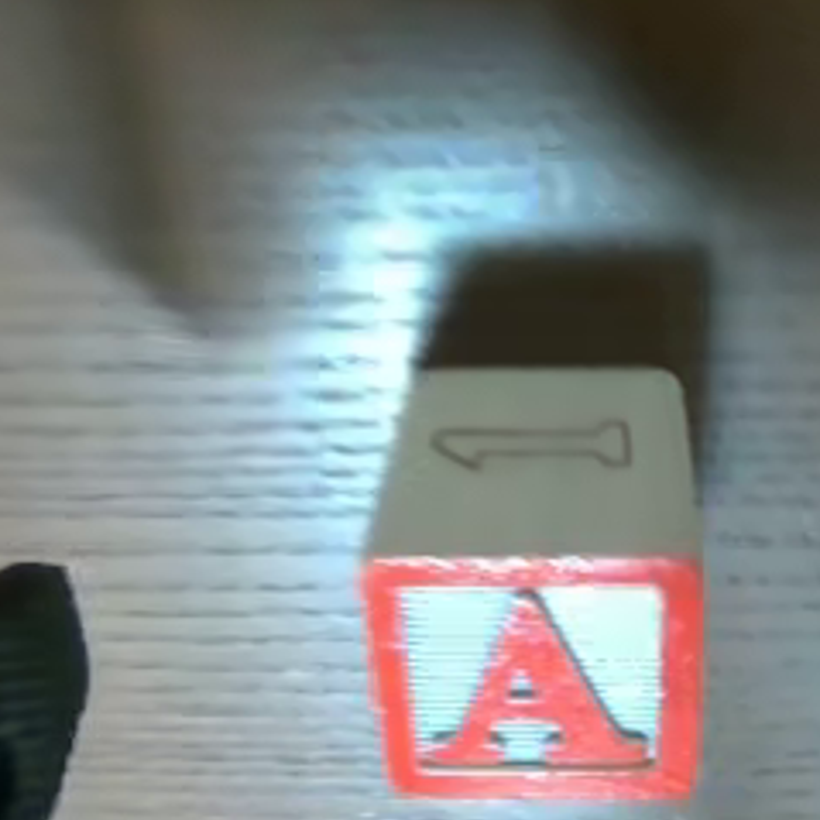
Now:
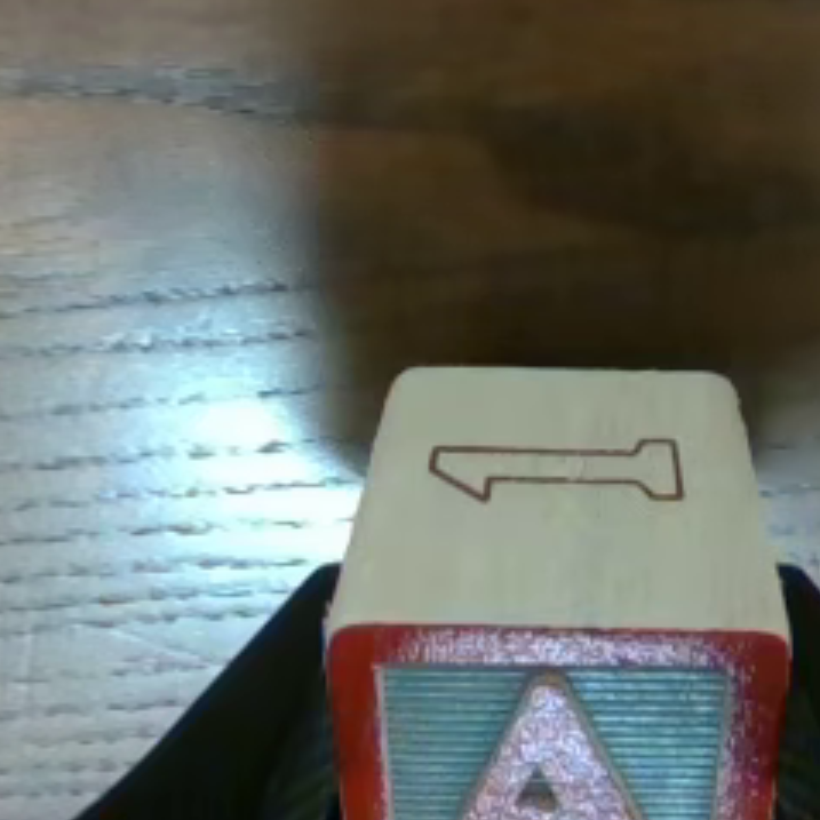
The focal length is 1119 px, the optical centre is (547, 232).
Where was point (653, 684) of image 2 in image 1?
moved
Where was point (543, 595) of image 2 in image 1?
moved
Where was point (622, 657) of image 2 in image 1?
moved
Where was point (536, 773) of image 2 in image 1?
moved
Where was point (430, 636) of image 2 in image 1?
moved
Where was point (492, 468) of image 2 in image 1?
moved
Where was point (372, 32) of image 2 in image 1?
out of view
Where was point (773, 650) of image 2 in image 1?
on the gripper
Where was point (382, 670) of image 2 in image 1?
moved
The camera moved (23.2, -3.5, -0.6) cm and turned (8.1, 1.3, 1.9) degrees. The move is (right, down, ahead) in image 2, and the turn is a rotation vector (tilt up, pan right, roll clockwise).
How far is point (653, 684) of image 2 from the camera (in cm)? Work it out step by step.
In image 1: it moved, so can't triangulate
Depth by eye ≈ 6.9 cm
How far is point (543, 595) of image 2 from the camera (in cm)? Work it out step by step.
In image 1: it moved, so can't triangulate
Depth by eye ≈ 7.0 cm
